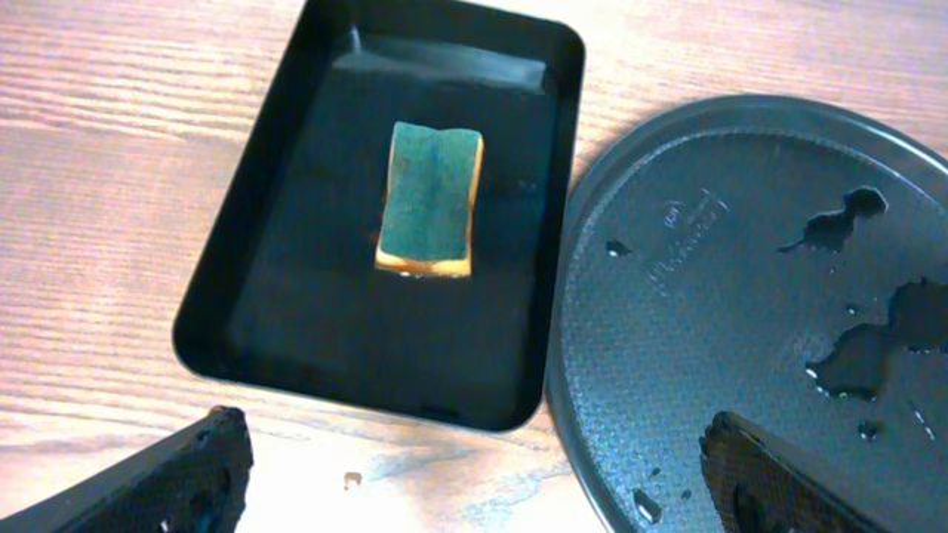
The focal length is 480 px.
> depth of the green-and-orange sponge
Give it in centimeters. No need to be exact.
29 cm
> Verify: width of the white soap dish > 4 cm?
No white soap dish in view
